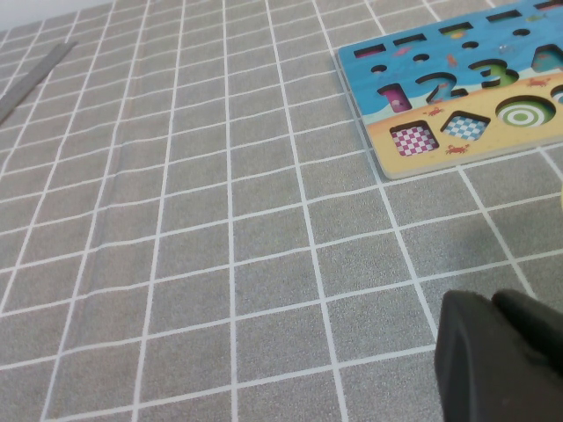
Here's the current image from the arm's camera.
Could you estimate how far pixel column 19, row 52 is from the camera?
=> 27.2 inches.
Out of pixel column 247, row 389 and pixel column 47, row 299, which one is the farther away?
=> Pixel column 47, row 299.
Order pixel column 82, row 382 and pixel column 13, row 221 by distance to the camera: which is closest?
=> Pixel column 82, row 382.
Between pixel column 375, row 80 and pixel column 47, row 129, which is nearer the lens?
=> Pixel column 375, row 80.
